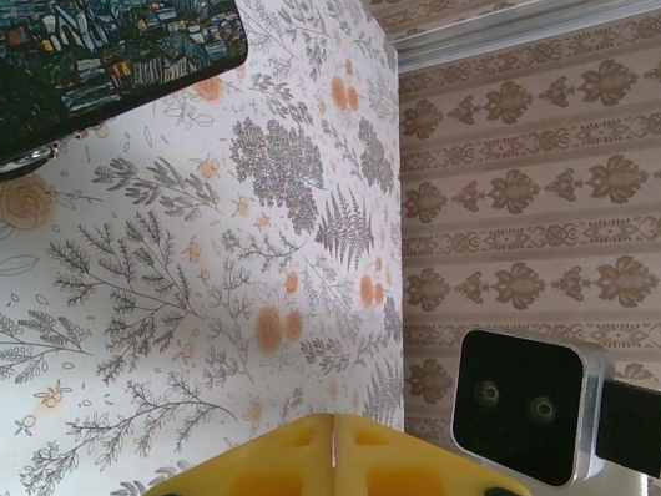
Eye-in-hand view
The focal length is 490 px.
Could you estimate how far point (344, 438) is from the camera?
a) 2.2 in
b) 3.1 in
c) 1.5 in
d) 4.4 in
b)
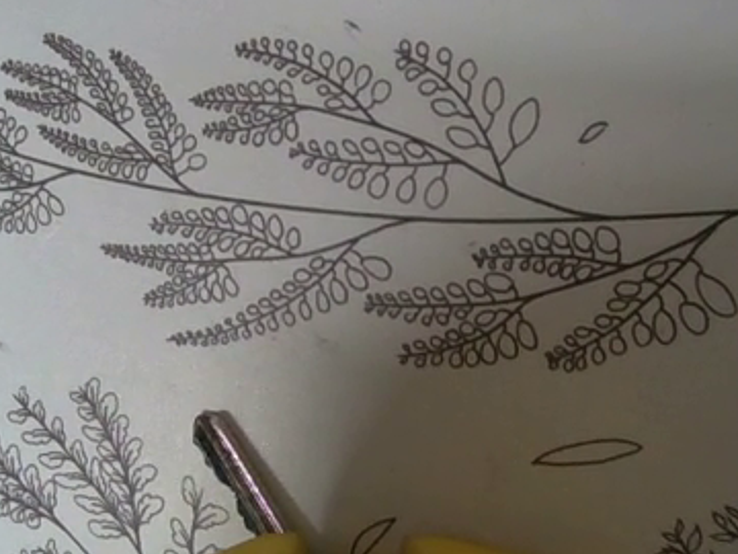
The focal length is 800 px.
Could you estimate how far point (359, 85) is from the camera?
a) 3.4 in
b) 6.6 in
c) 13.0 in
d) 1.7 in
a)
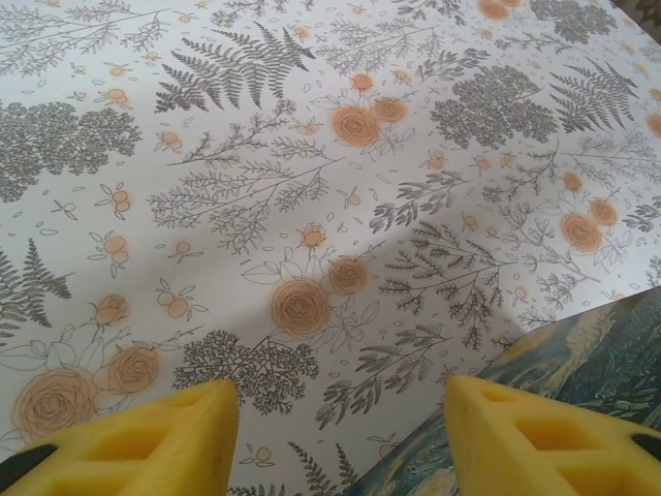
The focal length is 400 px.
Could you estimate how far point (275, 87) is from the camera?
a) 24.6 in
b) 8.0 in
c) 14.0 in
c)
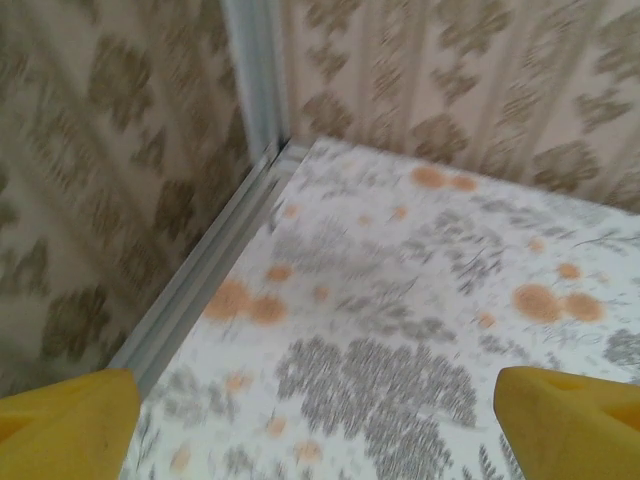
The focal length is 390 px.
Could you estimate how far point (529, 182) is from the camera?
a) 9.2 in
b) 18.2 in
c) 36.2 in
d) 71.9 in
b)
